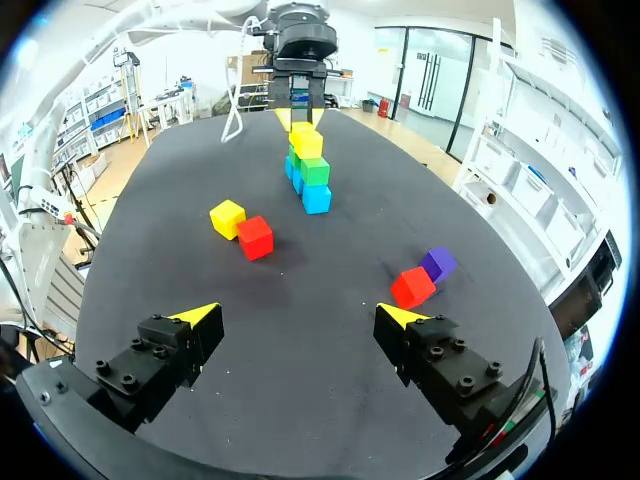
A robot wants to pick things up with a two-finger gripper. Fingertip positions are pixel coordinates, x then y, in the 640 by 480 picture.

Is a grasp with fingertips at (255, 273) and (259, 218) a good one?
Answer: Yes

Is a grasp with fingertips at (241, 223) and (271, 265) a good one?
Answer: No

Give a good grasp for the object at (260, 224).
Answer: [[232, 251], [277, 234]]

